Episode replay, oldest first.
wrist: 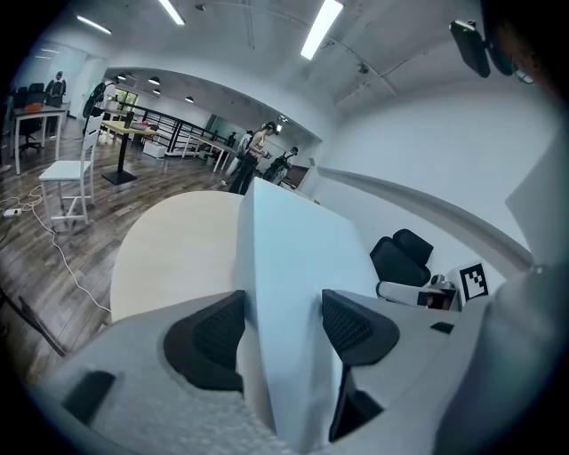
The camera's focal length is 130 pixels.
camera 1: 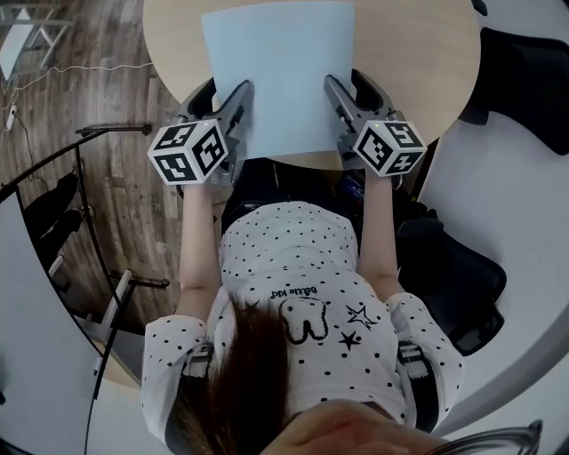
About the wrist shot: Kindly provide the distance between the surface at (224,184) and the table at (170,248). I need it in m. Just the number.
3.17
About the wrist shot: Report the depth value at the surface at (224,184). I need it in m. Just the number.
3.02
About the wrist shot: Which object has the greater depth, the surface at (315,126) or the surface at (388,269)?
surface at (315,126)
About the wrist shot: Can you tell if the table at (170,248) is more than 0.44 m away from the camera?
no
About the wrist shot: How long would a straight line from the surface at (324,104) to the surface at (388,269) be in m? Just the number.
3.61
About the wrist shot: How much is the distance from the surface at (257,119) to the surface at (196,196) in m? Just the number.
5.18
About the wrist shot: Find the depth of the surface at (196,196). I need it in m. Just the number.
0.47
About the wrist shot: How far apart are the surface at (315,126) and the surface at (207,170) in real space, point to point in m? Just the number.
3.01
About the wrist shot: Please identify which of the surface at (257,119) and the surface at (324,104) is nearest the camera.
surface at (324,104)
